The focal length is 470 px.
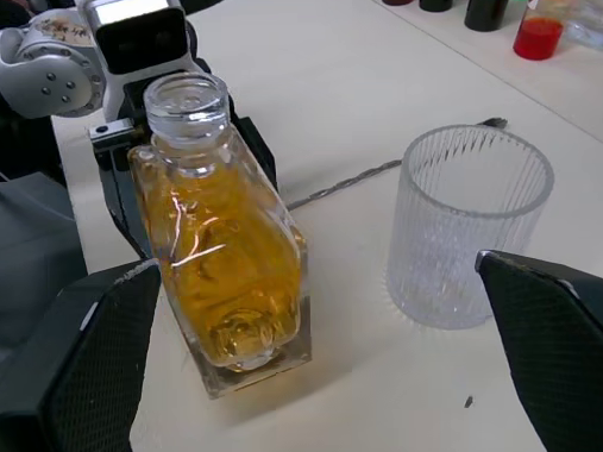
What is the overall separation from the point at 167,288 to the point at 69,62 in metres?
0.192

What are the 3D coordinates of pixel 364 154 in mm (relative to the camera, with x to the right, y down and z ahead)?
(50, -58, 383)

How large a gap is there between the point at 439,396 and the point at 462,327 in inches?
1.77

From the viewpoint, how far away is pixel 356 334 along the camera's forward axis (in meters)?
0.273

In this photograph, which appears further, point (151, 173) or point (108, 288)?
point (151, 173)

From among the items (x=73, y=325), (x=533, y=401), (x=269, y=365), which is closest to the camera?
(x=73, y=325)

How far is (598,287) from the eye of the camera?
0.251 feet

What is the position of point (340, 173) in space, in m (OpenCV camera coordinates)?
(0.030, -0.041, 0.367)

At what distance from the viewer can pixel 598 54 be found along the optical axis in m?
0.474

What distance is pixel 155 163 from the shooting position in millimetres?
185

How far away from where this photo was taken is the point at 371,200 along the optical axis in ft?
1.136

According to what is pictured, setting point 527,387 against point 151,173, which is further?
point 151,173

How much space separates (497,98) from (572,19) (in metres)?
0.118

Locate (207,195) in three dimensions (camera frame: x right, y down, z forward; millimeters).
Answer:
(-36, -12, 179)

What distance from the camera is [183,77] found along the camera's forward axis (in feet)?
0.585

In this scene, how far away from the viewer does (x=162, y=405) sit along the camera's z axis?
0.243 meters

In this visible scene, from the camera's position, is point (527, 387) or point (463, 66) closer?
point (527, 387)

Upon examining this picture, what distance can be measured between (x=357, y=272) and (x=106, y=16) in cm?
20.0

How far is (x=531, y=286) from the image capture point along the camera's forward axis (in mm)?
86

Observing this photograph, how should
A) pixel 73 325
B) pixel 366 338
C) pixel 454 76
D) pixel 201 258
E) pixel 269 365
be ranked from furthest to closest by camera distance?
pixel 454 76 → pixel 366 338 → pixel 269 365 → pixel 201 258 → pixel 73 325

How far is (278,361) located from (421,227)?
0.313ft

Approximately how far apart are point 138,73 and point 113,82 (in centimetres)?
1.4

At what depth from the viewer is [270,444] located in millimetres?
230
